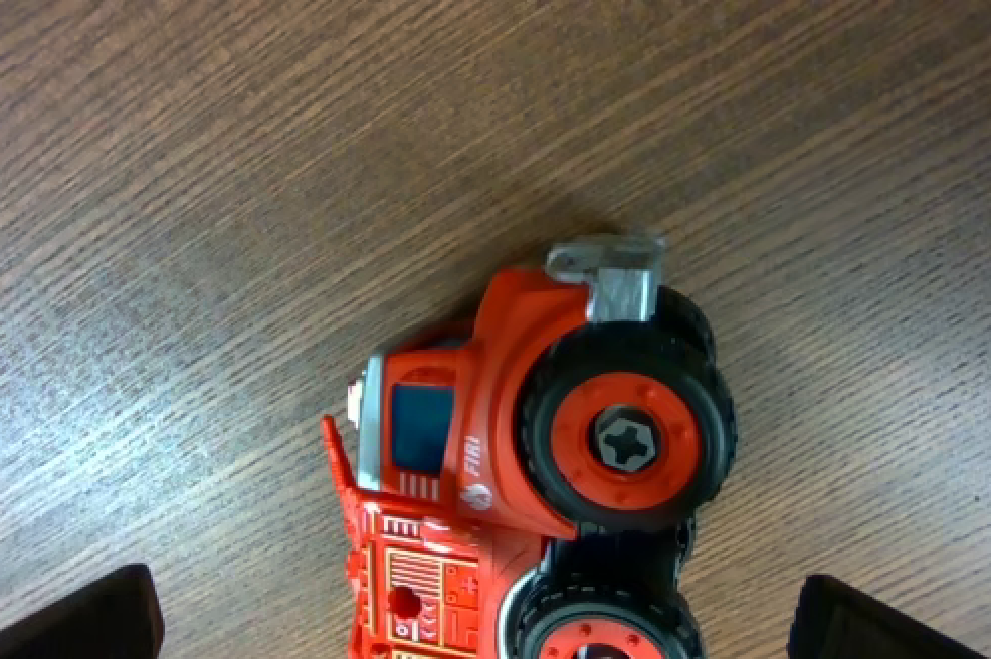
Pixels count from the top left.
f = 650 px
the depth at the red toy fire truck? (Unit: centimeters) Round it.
Roughly 10 cm.

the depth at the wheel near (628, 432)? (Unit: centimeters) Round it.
Roughly 10 cm.

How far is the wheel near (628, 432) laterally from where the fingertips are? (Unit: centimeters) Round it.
Right 2 cm.

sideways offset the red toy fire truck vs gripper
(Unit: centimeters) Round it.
Right 1 cm.

